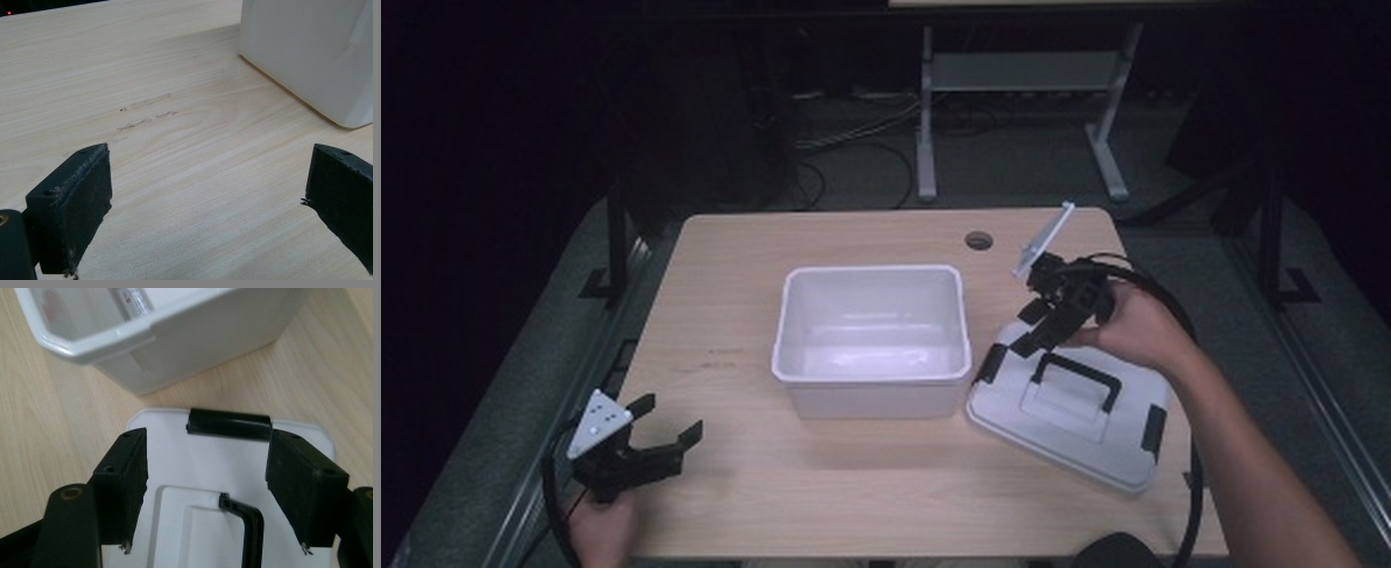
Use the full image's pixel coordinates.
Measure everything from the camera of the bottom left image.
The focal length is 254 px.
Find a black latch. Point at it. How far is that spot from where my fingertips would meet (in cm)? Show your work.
Where the fingertips would meet: at (202, 442), depth ≈ 11.2 cm
Black latch: at (230, 423), depth ≈ 20.7 cm
Forward = object depth − fingertip depth = 20.7 − 11.2 = 9.5 cm
Right of the fingertips ≈ 3.0 cm
Down from the fingertips ≈ -1.0 cm
Straight-line distance = √(forward² + right² + down²) = √(9.5² + 3.0² + (-1.0)²) = 10.0 cm
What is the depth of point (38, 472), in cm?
24.4
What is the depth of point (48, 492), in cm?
24.1
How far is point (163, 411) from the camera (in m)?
0.220
